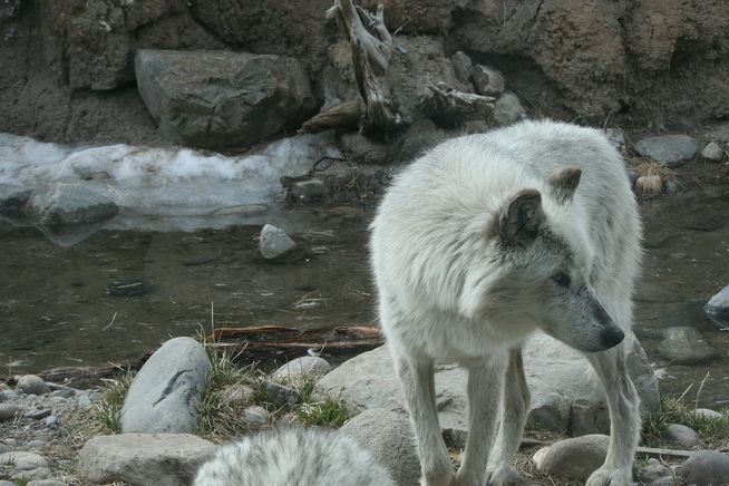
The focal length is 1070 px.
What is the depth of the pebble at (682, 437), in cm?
597.7
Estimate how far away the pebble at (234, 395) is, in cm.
603.5
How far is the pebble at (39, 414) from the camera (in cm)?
592.2
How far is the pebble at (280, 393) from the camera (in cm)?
615.6
